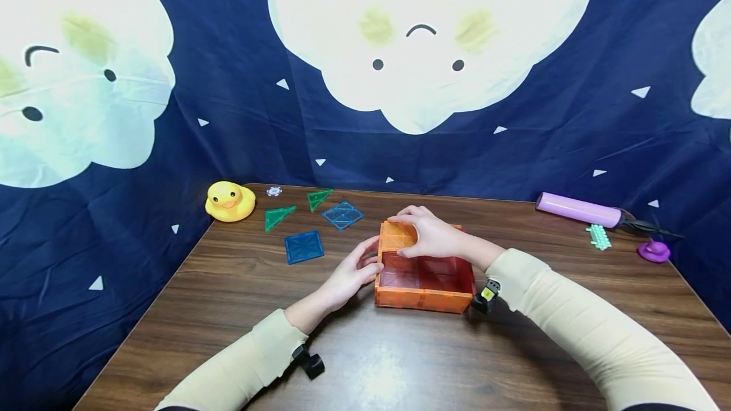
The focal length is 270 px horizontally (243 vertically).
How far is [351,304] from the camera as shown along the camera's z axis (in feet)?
1.612

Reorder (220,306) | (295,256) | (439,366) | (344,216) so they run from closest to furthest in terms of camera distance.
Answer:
1. (439,366)
2. (220,306)
3. (295,256)
4. (344,216)

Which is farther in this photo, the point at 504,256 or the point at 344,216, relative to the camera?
the point at 344,216

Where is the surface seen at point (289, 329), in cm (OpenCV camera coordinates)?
(-12.1, 19.6, 38.0)

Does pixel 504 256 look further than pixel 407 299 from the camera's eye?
No

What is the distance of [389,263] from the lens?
1.806 ft

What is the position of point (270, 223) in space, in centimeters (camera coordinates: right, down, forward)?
(-24.7, 4.9, 63.4)

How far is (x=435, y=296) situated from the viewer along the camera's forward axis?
0.437 meters

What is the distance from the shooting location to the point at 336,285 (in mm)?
411

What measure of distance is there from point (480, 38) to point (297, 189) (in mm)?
553

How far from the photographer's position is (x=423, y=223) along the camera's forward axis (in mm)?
448

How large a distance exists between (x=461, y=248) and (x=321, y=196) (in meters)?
0.415

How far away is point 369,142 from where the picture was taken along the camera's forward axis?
587 millimetres

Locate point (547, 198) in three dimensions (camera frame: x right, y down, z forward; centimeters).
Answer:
(41.6, -1.6, 64.7)

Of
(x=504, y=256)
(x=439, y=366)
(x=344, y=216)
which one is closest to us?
(x=504, y=256)

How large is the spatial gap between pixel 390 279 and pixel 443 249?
0.160 meters

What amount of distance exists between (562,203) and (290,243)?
635 mm

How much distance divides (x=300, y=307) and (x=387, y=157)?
395 millimetres

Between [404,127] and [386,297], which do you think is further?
[404,127]

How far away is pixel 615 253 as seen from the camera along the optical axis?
1.865 feet

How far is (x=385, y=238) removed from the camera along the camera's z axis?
0.502 metres

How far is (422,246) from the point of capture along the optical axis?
441 millimetres

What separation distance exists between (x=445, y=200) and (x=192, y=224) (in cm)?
62.1
